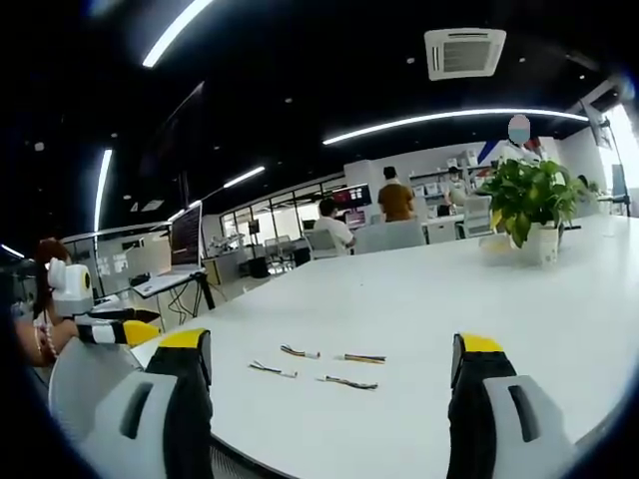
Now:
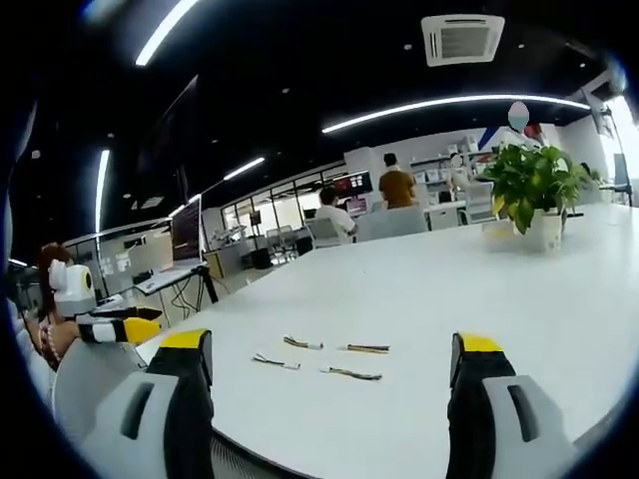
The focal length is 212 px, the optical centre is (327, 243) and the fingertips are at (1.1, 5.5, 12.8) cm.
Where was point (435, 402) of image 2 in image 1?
[433, 411]
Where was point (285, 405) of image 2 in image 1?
[281, 412]
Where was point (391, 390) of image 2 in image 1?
[389, 399]
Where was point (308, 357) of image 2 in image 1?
[304, 366]
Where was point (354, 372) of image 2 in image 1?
[351, 381]
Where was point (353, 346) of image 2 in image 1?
[350, 355]
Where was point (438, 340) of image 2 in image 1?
[435, 351]
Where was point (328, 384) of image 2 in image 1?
[325, 393]
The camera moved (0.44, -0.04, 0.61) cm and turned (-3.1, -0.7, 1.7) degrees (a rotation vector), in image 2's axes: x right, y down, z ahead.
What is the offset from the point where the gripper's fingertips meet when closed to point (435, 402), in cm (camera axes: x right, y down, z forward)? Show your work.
In image 1: (433, 411)
Lens distortion: too large to triangulate
Depth ≈ 15.8 cm
Right of the camera ≈ 11.8 cm
Down from the camera ≈ 17.4 cm
Offset = (right, down, depth) - fingertips = (11.8, 17.4, 15.8) - (1.1, 5.5, 12.8) = (10.7, 11.9, 3.0) cm
Is that point where the fingertips would close? no
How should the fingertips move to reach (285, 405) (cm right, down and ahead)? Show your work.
In image 1: (281, 412)
Lens distortion: too large to triangulate
Depth ≈ 20.5 cm
Right of the camera ≈ -5.4 cm
Down from the camera ≈ 20.6 cm
Offset = (right, down, depth) - fingertips = (-5.4, 20.6, 20.5) - (1.1, 5.5, 12.8) = (-6.5, 15.1, 7.7) cm
Is that point where the fingertips would close? no
